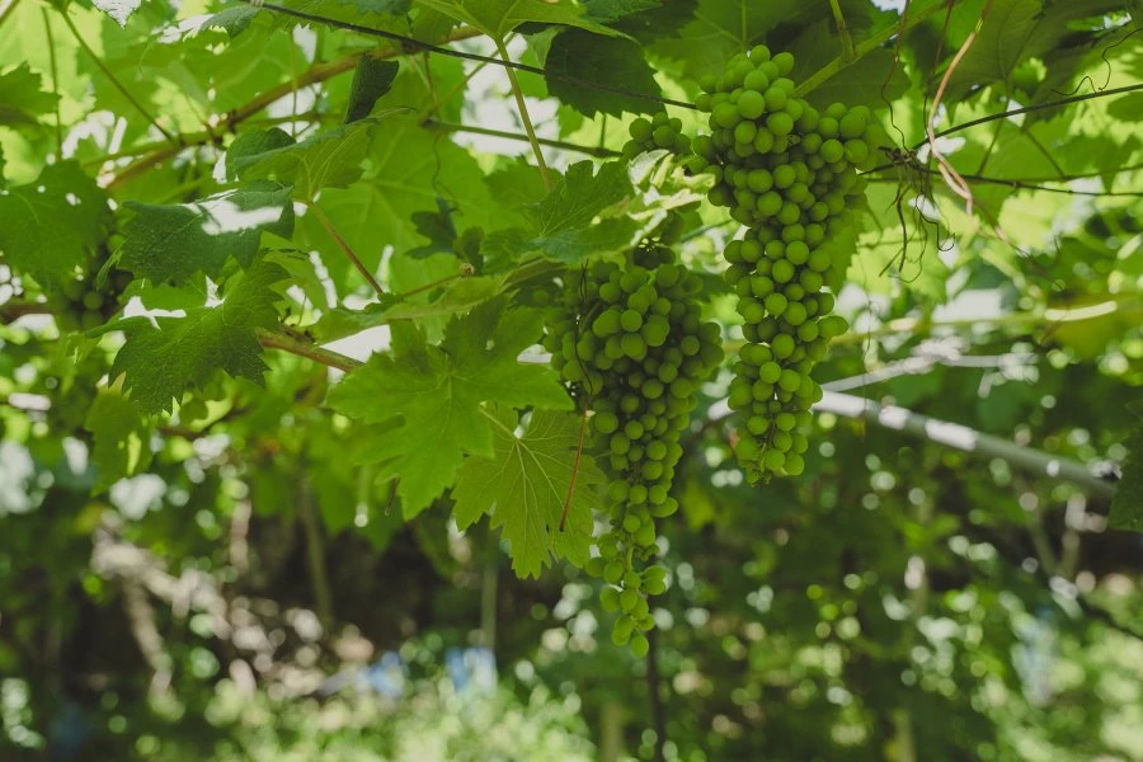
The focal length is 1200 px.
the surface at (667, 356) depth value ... 67 centimetres
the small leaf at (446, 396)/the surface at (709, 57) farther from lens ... The surface at (709, 57)
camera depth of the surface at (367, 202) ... 98 centimetres
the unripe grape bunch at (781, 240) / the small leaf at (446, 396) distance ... 20 centimetres
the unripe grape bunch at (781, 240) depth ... 63 centimetres
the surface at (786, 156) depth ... 63 centimetres
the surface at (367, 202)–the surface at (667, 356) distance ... 40 centimetres
